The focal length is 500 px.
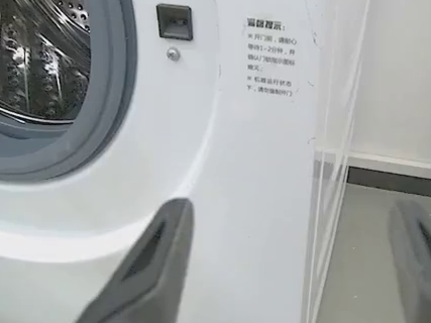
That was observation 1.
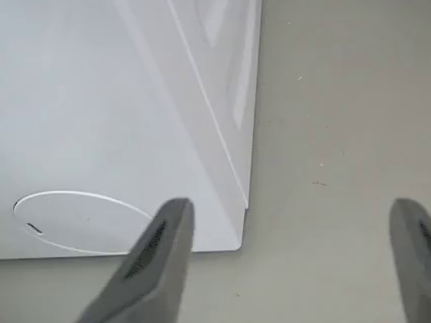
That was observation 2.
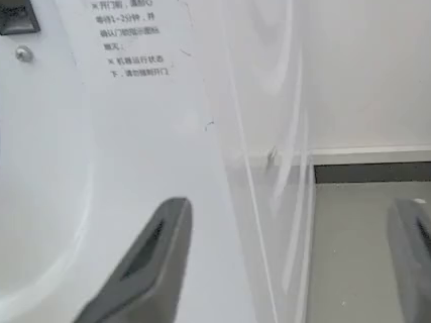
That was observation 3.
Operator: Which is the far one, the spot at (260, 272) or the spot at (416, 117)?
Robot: The spot at (416, 117), by depth.
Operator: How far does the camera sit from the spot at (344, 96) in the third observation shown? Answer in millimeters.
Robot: The camera is 793 mm from the spot at (344, 96) in the third observation shown.
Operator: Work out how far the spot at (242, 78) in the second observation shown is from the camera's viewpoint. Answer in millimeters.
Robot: 500 mm, roughly.
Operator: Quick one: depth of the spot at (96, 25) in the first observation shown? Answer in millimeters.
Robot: That's 349 mm.
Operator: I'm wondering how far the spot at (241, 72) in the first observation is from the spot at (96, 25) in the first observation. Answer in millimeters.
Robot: They're about 108 mm apart.
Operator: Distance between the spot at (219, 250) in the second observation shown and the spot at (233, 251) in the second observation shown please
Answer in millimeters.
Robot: roughly 31 mm
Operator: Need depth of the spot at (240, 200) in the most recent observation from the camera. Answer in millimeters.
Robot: That's 309 mm.
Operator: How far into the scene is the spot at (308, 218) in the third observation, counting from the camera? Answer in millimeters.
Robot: About 735 mm.
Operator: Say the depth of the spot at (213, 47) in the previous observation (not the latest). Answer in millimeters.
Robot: I'd estimate 381 mm.
